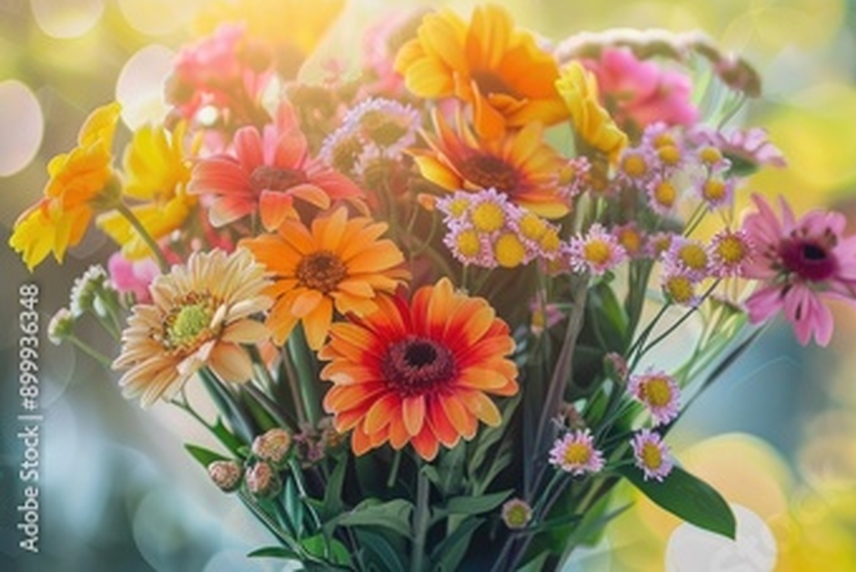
Is the red-centered orange flower @ (419, 371) at less than 70cm from the camera? Reply YES or NO. NO
What's the depth of the yellow gerbera daisy @ (484, 69) in this frame? Give it in centimeters. A rough figure will do. 89
Let me know the depth of the point at (313, 268). Give it in centimeters. A rough figure will do. 83
From this vantage point, how far off is the cream colored flower @ (195, 326)? Give it in centimeters. A rough figure will do. 81
Between the pink cosmos flower @ (268, 175) and the red-centered orange flower @ (419, 371), what's the distance? Give it in centimeters. A rough figure will do. 10
Estimate how far the cream colored flower @ (195, 326) lies from the yellow gerbera daisy @ (484, 69) in the physical scene. Give it in centimeters. A rough figure will do. 16
Estimate how far from the lens the pink cosmos flower @ (268, 175) is. Give it in centimeters. A rough figure will do. 85
please estimate depth for the point at (86, 187)
Give it in centimeters. A rough figure will do. 88
